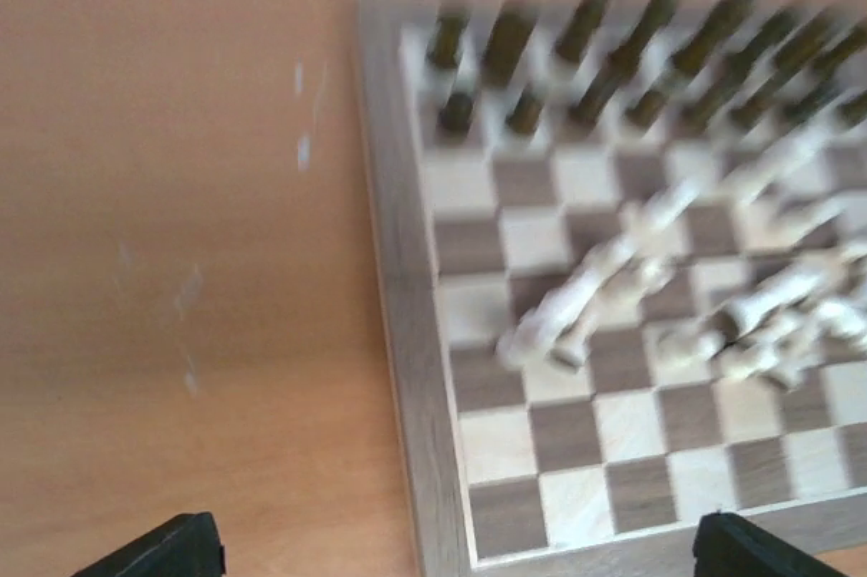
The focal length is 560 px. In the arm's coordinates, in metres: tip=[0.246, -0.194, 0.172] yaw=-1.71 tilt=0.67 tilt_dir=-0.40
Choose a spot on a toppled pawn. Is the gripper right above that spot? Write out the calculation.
Toppled pawn: pixel (861, 106)
Spot straight below the gripper: (386, 495)
Error right in the image ≈ 0.236 m
Error up in the image ≈ 0.196 m
Image right, in the arm's axes = (cos(yaw), sin(yaw)) = (cos(-1.71), sin(-1.71)) = (-0.139, -0.990)
Image up, in the arm's axes = (-sin(yaw), cos(yaw)) = (0.990, -0.139)
Move = error right * image right + error up * image up = 0.236 * (-0.139, -0.990) + 0.196 * (0.990, -0.139) = (0.161, -0.261) m
Target = tip + move = (0.246, -0.194) + (0.161, -0.261) = (0.407, -0.455) m
Distance to move = sqrt(0.161^2 + (-0.261)^2) = 0.307 m
Lined up (within 0.02 m)? 0.307 >= 0.02, so no
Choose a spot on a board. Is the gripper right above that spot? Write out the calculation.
Board: pixel (562, 487)
Spot straight below the gripper: (386, 495)
Error right in the image ≈ 0.073 m
Error up in the image ≈ 0.005 m
Image right, in the arm's axes = (cos(yaw), sin(yaw)) = (cos(-1.71), sin(-1.71)) = (-0.139, -0.990)
Image up, in the arm's axes = (-sin(yaw), cos(yaw)) = (0.990, -0.139)
Move = error right * image right + error up * image up = 0.073 * (-0.139, -0.990) + 0.005 * (0.990, -0.139) = (-0.005, -0.073) m
Target = tip + move = (0.246, -0.194) + (-0.005, -0.073) = (0.241, -0.267) m
Distance to move = sqrt((-0.005)^2 + (-0.073)^2) = 0.073 m
Lined up (within 0.02 m)? 0.073 >= 0.02, so no
